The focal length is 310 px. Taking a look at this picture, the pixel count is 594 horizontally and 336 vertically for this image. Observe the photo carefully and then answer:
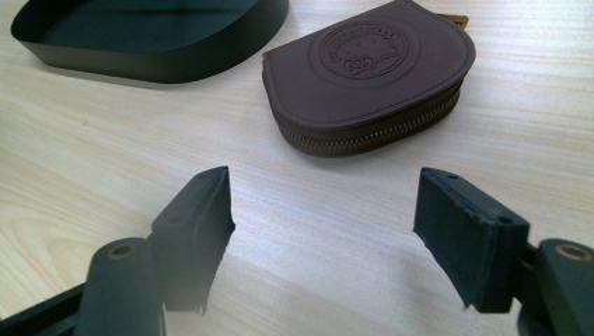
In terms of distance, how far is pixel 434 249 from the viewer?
90mm

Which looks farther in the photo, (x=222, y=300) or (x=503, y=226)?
(x=222, y=300)

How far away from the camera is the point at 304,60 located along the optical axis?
0.174m

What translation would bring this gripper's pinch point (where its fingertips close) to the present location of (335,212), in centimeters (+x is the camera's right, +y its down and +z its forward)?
(1.0, 1.5, 3.7)

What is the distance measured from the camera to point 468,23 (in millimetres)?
198

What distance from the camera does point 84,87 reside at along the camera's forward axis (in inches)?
10.26

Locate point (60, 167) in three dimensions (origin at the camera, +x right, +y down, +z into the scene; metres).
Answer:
(-0.165, 0.000, 0.212)

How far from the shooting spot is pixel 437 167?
0.493ft

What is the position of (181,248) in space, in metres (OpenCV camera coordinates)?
(-0.025, 0.018, 0.067)

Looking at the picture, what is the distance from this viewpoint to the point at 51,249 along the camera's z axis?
0.574ft

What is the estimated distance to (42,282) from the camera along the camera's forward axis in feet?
0.538

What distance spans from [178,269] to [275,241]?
8.2cm

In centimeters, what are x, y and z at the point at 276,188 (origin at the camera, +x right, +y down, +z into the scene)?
(-1.1, 1.1, 16.4)

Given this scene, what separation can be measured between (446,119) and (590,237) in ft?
0.255

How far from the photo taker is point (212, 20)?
0.883 feet

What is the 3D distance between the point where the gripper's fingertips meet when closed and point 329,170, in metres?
0.051

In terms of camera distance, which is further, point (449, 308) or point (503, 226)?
point (449, 308)

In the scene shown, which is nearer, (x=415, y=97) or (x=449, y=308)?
(x=449, y=308)

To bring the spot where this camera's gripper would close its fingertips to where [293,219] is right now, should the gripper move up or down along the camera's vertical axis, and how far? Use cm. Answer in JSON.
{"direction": "down", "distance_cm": 1.9}

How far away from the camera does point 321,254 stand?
0.140 meters

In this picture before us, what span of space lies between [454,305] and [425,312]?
0.012 meters

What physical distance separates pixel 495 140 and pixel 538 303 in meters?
0.110

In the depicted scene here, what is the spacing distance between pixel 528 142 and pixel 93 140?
0.887ft

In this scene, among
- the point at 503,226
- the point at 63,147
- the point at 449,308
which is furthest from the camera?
the point at 63,147

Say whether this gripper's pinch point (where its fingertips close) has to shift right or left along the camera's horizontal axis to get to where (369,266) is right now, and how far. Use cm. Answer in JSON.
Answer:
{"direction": "right", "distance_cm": 2.3}

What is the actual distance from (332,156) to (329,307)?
2.89 inches

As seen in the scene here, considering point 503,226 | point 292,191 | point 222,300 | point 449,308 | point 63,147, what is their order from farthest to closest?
point 63,147 > point 292,191 > point 222,300 > point 449,308 > point 503,226
